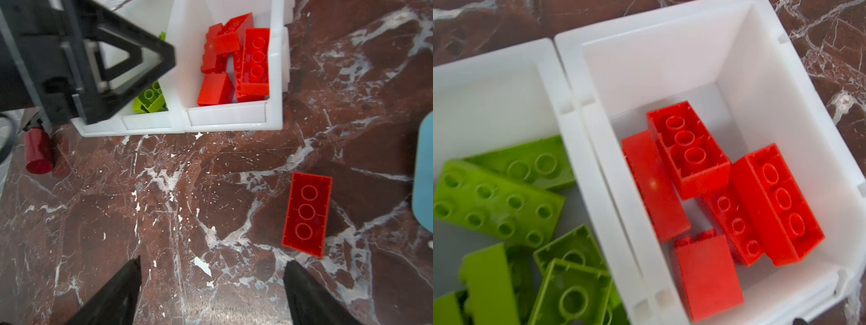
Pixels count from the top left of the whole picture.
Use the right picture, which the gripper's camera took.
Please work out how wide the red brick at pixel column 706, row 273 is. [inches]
Probably around 1.2 inches.
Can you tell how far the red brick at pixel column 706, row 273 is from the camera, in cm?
16.4 centimeters or so.
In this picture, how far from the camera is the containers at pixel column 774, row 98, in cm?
Roughly 17.5 centimeters.
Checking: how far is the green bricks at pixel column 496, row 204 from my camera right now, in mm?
161 millimeters, roughly.
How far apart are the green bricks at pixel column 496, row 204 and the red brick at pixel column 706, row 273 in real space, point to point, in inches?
Looks like 4.9 inches.
